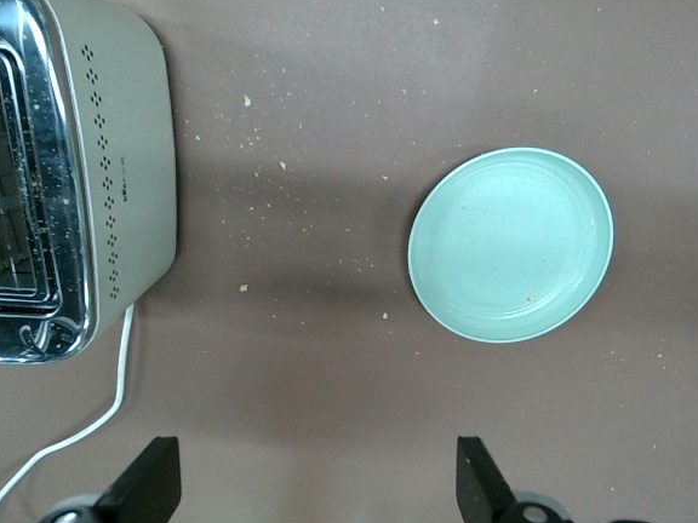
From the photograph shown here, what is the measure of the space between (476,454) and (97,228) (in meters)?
0.272

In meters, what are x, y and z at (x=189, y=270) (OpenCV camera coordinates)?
(-0.165, 0.010, 0.486)

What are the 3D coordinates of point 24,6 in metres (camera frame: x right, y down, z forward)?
(-0.169, -0.133, 0.245)

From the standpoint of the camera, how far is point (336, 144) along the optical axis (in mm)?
445

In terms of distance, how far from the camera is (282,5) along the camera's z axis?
407mm

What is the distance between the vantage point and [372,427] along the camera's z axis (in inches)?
21.80

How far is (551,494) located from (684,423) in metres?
0.179

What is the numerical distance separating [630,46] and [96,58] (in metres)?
0.432

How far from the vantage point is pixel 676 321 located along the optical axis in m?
0.507

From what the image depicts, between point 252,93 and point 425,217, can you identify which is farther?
point 425,217

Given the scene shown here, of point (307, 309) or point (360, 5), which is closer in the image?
point (360, 5)

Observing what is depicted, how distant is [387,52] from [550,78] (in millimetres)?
151

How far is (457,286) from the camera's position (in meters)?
0.488

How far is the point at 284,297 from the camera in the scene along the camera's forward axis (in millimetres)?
496

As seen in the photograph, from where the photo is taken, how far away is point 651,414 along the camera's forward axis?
1.796ft

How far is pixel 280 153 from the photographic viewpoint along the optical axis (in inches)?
17.62

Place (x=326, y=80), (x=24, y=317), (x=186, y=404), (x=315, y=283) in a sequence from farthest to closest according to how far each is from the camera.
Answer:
(x=186, y=404) → (x=315, y=283) → (x=326, y=80) → (x=24, y=317)

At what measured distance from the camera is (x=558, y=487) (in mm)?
584

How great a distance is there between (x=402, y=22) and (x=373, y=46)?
0.032 metres

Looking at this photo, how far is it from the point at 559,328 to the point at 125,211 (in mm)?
441

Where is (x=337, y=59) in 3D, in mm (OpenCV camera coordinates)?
(-10, -180, 421)

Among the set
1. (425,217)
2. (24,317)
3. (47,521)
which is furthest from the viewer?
(425,217)

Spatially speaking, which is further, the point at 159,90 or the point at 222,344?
the point at 222,344
